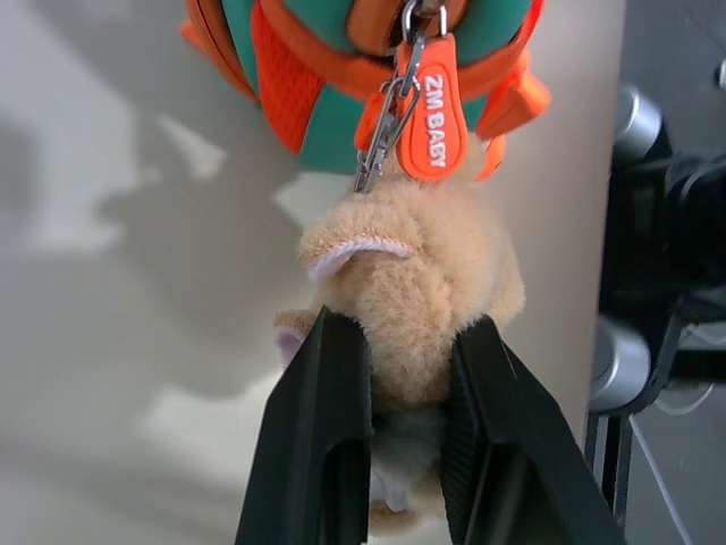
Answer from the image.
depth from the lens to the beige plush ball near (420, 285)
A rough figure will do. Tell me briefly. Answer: Close to 0.07 meters.
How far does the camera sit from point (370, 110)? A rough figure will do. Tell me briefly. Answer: It's about 0.09 meters away.
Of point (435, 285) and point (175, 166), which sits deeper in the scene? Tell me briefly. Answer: Farther: point (175, 166)
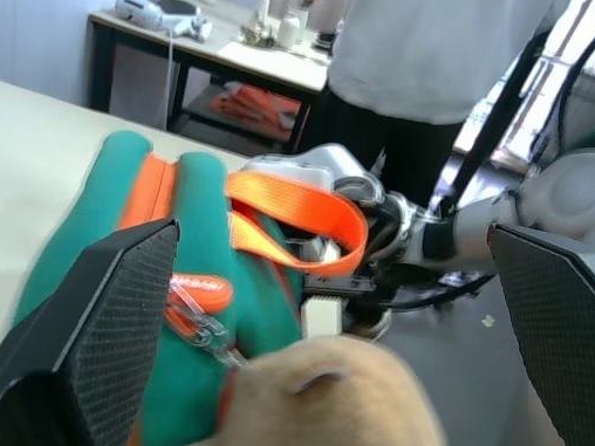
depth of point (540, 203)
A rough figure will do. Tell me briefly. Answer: Close to 0.32 meters.
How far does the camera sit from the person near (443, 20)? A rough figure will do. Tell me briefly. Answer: It's about 0.90 meters away.
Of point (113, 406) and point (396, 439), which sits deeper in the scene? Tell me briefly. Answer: Farther: point (396, 439)
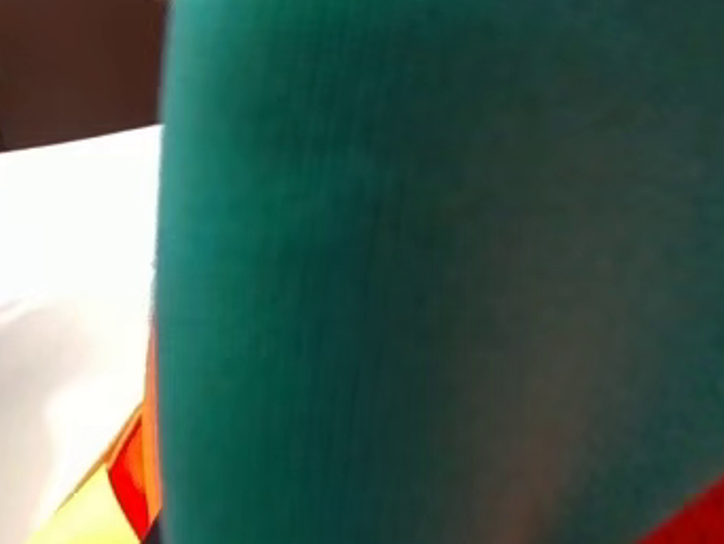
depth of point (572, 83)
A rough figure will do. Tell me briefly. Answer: Close to 0.06 meters.
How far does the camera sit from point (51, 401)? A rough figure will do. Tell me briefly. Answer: It's about 0.41 meters away.
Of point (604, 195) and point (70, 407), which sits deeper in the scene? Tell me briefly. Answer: Farther: point (70, 407)
